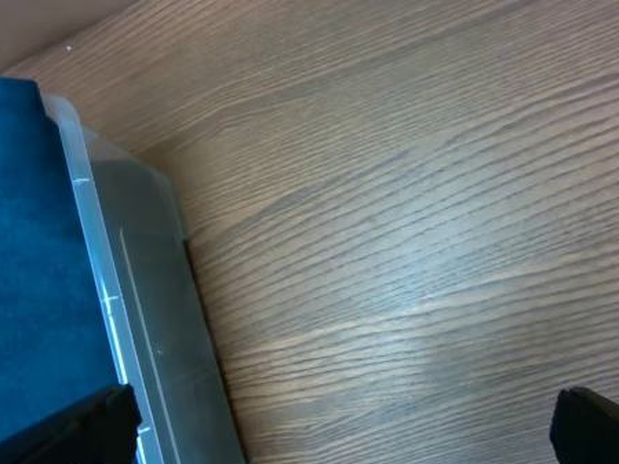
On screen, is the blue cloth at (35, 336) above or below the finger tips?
above
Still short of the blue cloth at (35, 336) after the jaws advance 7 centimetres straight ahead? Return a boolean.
true
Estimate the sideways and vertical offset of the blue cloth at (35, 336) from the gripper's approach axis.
left: 20.7 centimetres, down: 10.6 centimetres
